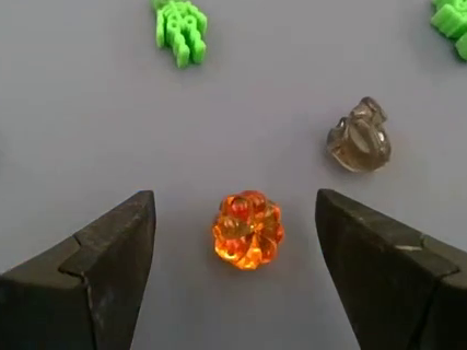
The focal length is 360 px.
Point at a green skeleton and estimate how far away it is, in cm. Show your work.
Pixel: (183, 21)
Edges: (156, 24), (206, 18)
Size in pixels = sqrt((206 - 156)^2 + (24 - 18)^2) = 50 px
Actual size ≈ 1.9 cm
Depth = focal length * actual size / size in pixels = 360 * 1.9 / 50 = 13.7 cm
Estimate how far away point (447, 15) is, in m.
0.148
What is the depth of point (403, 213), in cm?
12.4
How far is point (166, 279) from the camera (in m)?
0.109
